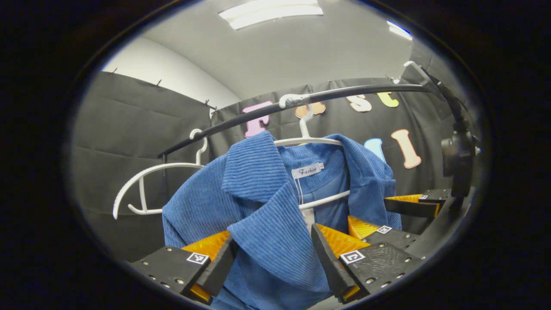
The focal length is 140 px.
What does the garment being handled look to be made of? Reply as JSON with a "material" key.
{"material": "corduroy fabric"}
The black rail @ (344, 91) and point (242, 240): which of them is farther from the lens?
The black rail @ (344, 91)
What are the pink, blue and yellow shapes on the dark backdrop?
colorful decorative letters
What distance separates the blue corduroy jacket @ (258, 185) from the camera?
About 12 cm
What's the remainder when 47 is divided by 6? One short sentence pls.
The remainder is 5.
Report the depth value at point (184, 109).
About 97 cm
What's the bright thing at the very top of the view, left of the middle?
a ceiling light
